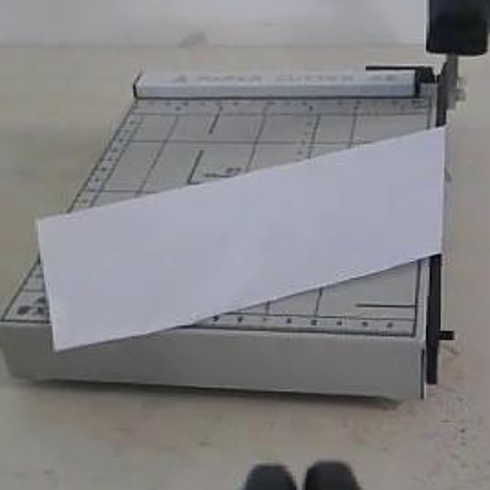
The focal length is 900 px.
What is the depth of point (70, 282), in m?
0.384
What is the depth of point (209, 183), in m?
0.444
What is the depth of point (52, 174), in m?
0.543
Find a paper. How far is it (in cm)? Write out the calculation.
Position in the image: (183, 256)
Endpoints: (46, 288), (443, 196)
Span in pixels = √((443 - 46)² + (288 - 196)²) = 408 px
Actual span ≈ 18.1 cm
Depth = focal length × actual span / span in pixels = 900 × 18.1 / 408 = 39.9 cm
